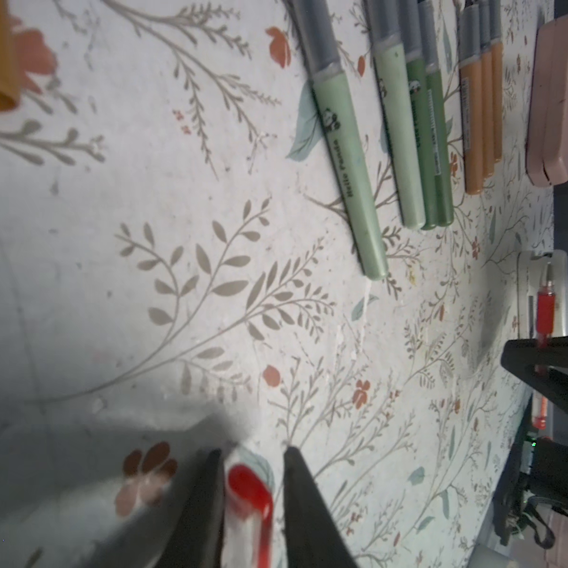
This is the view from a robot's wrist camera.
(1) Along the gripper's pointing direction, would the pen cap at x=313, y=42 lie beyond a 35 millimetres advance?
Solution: yes
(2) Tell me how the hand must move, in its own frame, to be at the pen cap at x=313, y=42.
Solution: 2.1 centimetres to the right / 10.8 centimetres up / 6.9 centimetres forward
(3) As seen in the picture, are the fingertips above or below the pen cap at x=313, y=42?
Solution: below
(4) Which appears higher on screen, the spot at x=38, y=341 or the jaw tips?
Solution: the spot at x=38, y=341
